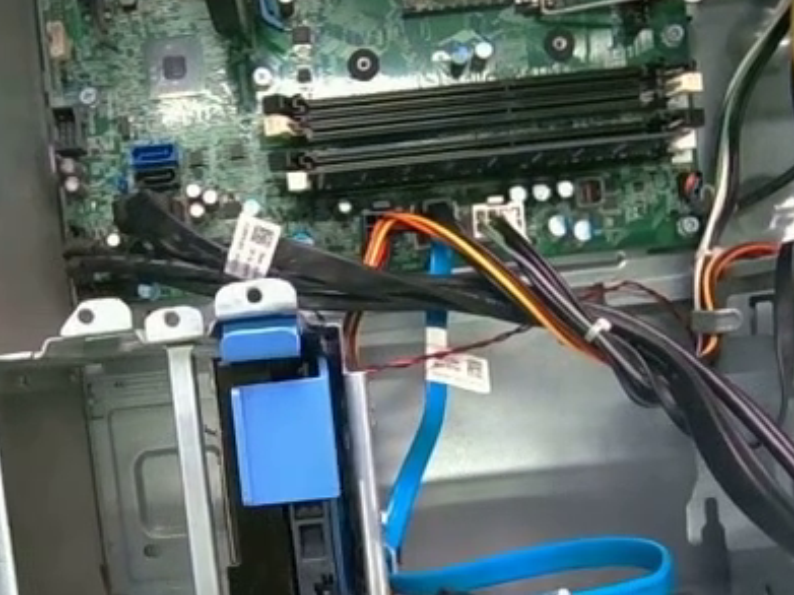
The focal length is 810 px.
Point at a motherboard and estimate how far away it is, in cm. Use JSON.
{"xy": [327, 70], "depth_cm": 30.9}
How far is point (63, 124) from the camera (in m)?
0.305
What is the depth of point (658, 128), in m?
0.299
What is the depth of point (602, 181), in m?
0.305
